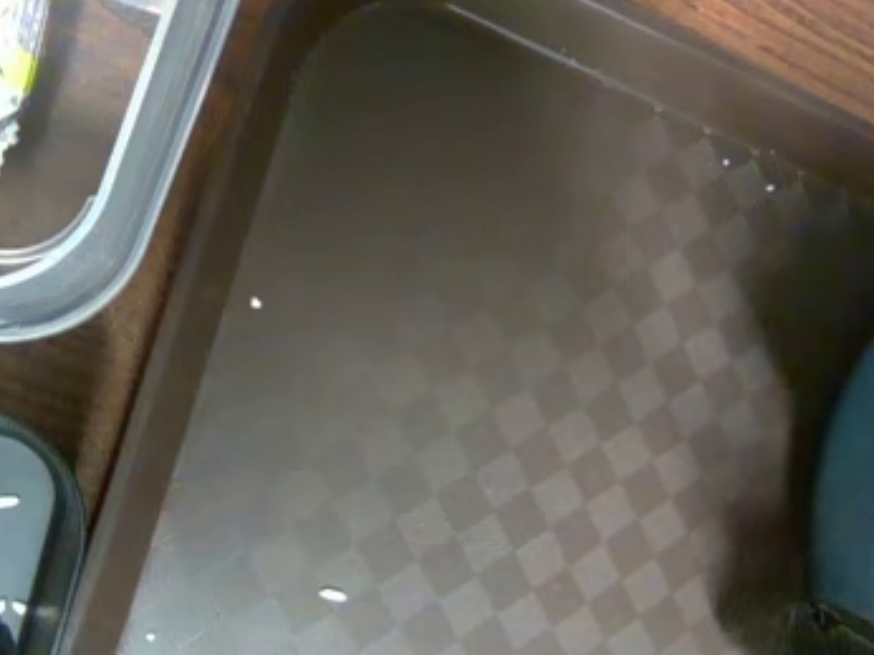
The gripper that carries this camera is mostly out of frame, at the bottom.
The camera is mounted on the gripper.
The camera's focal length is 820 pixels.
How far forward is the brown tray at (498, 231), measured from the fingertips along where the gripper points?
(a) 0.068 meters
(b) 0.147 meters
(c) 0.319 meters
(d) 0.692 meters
(b)

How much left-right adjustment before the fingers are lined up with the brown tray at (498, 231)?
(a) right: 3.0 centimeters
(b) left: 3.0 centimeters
(a)

